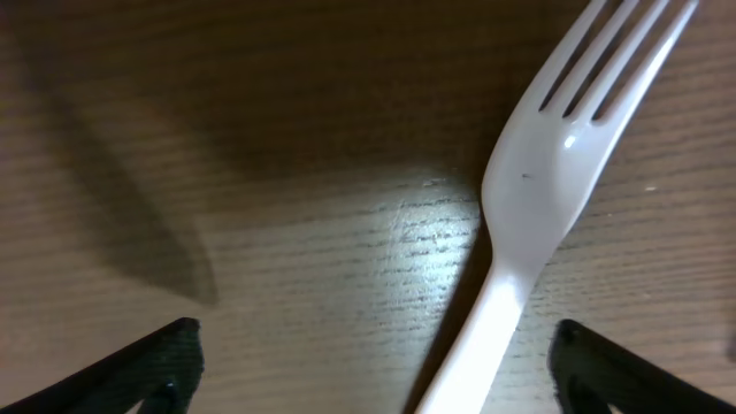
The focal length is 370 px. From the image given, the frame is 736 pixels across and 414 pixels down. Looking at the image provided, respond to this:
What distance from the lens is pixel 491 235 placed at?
0.312 feet

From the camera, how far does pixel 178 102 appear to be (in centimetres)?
7.6

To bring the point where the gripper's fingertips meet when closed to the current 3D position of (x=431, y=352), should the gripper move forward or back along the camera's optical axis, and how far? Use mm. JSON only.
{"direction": "forward", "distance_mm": 22}

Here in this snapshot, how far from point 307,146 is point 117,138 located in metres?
0.04

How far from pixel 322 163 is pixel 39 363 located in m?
0.11

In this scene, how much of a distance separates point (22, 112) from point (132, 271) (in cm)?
4.3

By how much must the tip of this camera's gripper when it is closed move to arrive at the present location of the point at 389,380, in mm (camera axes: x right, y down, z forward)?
(7, 23, 28)

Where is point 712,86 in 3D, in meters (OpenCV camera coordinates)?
(0.074, -0.026, 0.080)

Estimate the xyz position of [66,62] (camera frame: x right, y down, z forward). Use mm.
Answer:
(-59, -28, 71)

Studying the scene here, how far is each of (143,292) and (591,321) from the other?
13.1cm

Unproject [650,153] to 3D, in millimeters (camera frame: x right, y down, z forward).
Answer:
(66, -13, 87)

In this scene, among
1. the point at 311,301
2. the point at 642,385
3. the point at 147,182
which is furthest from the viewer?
the point at 311,301

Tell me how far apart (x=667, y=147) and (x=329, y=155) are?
0.260ft

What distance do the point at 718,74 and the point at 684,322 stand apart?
0.08 m

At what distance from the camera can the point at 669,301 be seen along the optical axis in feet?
0.37

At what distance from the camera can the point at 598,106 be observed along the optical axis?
0.260ft

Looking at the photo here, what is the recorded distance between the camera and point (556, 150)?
0.08 meters

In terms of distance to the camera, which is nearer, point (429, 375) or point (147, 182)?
point (147, 182)

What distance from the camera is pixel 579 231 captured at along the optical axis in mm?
98

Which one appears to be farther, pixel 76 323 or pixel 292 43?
pixel 76 323

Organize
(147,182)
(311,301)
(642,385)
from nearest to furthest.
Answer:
(642,385) → (147,182) → (311,301)

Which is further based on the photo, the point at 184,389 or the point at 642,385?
the point at 184,389

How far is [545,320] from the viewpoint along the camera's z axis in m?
0.11

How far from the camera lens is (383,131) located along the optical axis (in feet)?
0.27

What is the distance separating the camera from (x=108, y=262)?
94mm

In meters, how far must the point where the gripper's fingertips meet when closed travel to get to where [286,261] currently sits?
0.03

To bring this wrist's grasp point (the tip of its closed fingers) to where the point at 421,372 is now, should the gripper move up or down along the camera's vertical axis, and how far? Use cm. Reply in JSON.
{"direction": "down", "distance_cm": 2.0}
